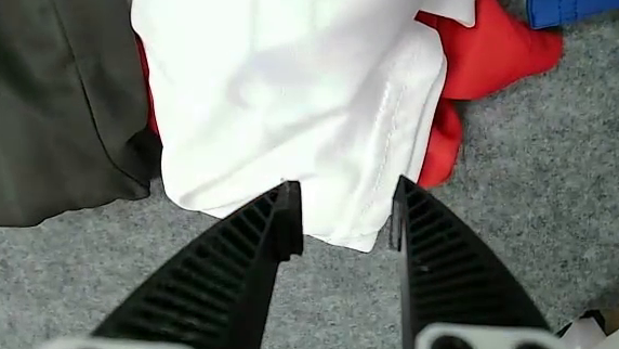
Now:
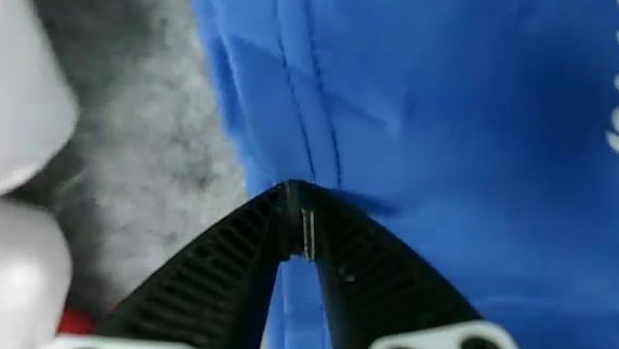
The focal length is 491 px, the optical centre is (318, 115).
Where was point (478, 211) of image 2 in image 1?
out of view
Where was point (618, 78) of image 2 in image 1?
out of view
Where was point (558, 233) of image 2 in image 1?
out of view
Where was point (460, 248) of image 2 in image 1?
out of view
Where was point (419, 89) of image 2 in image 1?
out of view
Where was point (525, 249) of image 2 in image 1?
out of view
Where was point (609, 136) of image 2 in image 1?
out of view
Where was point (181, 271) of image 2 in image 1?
on the gripper
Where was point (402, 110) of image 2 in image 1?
out of view
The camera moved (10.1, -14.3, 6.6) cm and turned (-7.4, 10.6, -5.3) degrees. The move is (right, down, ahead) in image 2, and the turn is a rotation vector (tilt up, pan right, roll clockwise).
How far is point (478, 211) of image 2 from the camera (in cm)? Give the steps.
Match in image 1: out of view, so can't triangulate
Estimated depth ≈ 13.3 cm
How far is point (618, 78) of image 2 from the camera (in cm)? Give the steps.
Match in image 1: out of view, so can't triangulate
Estimated depth ≈ 11.7 cm
